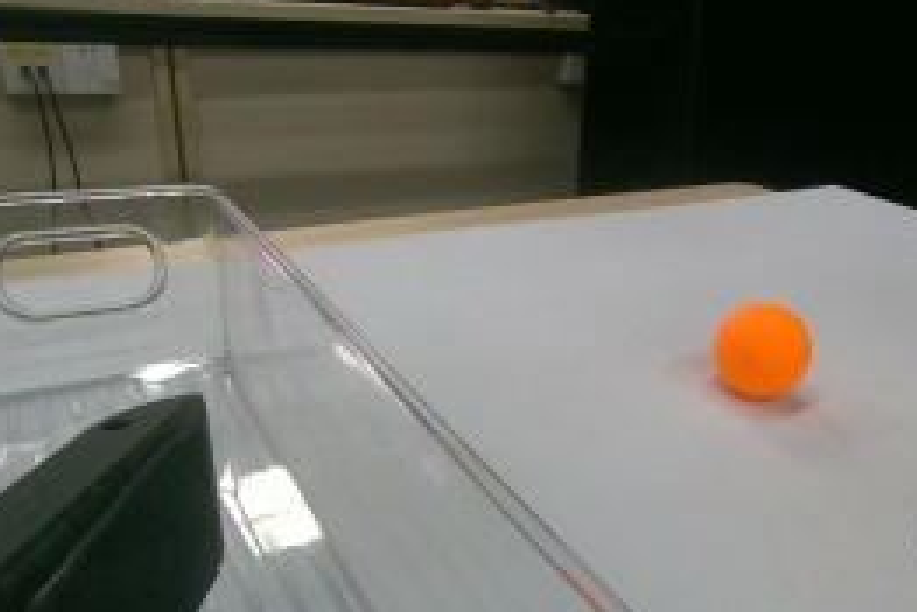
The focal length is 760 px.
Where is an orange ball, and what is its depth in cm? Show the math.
Pixel: (761, 344)
Edge pixels: (715, 351), (810, 351)
Size in the image = 810 - 715 = 95 px
Physical size ≈ 3.7 cm
Distance = focal length · physical size / size in the image = 760 · 3.7 / 95 = 29.6 cm
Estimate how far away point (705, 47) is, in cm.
139.9
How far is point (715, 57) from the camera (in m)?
1.376
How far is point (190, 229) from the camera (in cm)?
28.9
